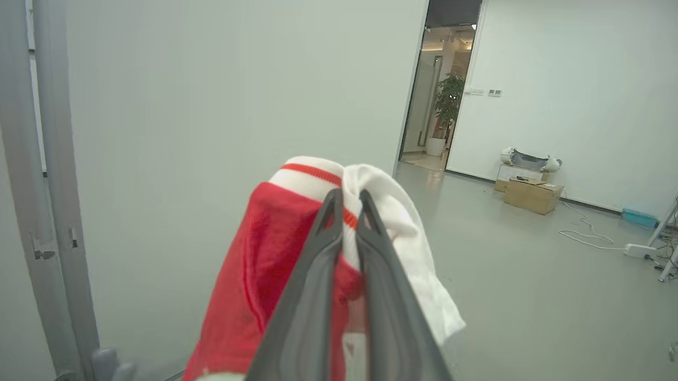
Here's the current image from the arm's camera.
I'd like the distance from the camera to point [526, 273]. From the lens, point [526, 273] is about 151.9 centimetres away.
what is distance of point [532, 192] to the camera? Point [532, 192] lies at roughly 266.8 centimetres from the camera.
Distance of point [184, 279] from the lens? The camera is separated from point [184, 279] by 59.5 centimetres.
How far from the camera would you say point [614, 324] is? The depth of point [614, 324] is 116.6 centimetres.
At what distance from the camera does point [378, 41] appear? The z-distance from the camera to point [378, 41] is 82.6 centimetres.
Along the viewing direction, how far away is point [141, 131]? Measured from the camera, point [141, 131] is 45.3 centimetres away.
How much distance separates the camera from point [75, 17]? The camera depth at point [75, 17] is 34.8 centimetres.
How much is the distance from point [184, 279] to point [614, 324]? The 3D distance between point [184, 279] and point [614, 324] comes to 179.7 centimetres.
